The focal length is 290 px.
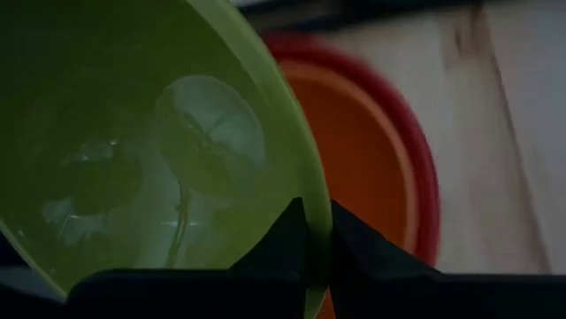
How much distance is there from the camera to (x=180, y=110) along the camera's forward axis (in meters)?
0.135

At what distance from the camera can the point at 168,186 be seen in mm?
151

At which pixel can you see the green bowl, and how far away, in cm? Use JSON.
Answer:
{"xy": [150, 151], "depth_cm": 15.0}

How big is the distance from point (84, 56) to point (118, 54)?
0.018 meters

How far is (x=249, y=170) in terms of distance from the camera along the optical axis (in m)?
0.127

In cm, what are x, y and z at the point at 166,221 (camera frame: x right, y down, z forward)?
(-6.2, 3.2, 15.3)

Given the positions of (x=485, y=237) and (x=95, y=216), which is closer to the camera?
(x=95, y=216)

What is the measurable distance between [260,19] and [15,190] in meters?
0.345

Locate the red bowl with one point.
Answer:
[431,204]

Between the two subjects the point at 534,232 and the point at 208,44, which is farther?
the point at 534,232

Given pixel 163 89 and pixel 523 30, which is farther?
pixel 523 30

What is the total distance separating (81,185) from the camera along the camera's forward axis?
154 mm

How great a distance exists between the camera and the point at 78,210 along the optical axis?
6.10 inches

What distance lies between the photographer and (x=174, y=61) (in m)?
0.123

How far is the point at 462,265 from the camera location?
22.5 centimetres

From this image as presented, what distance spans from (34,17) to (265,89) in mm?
121

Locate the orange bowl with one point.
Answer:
(370,159)

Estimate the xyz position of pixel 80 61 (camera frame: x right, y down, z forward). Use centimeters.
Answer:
(-9.6, -4.7, 13.4)

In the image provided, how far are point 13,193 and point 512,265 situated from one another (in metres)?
0.326

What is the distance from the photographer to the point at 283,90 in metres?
0.075
